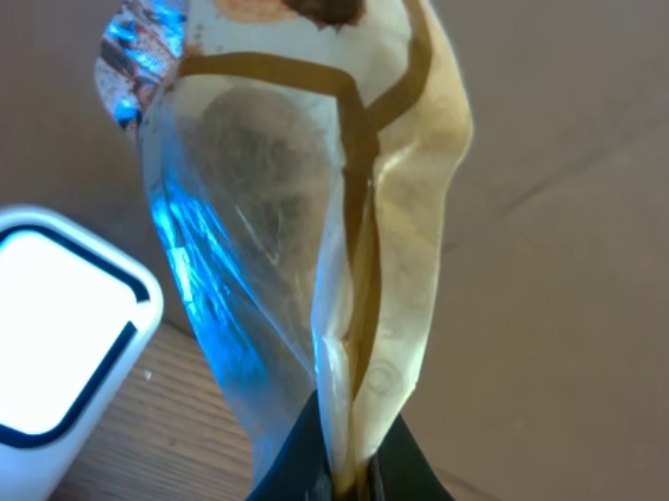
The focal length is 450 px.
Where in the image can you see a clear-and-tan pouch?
(319,238)

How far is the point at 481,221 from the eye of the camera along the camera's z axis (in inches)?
9.25

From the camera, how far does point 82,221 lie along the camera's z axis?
0.924ft

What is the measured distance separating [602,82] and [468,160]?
6.3 cm

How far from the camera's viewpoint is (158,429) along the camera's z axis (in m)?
0.287

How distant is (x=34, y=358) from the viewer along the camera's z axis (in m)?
0.199

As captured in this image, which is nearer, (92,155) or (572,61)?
(572,61)

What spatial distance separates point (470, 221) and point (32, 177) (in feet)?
0.810

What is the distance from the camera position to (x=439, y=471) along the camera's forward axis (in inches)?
17.39

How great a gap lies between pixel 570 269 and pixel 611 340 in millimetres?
75

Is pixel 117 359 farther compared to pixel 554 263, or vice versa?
pixel 554 263

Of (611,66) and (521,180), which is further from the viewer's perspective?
(521,180)

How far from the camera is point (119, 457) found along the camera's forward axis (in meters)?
0.266

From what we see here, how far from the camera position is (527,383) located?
0.327 m

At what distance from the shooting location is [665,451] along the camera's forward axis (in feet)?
1.195

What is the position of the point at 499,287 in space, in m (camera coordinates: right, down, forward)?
(0.099, 0.022, 0.265)

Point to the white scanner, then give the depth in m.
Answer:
(25,327), 0.200 m

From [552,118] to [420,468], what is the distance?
0.178 m

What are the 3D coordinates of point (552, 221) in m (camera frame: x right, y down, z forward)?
(0.114, -0.015, 0.228)
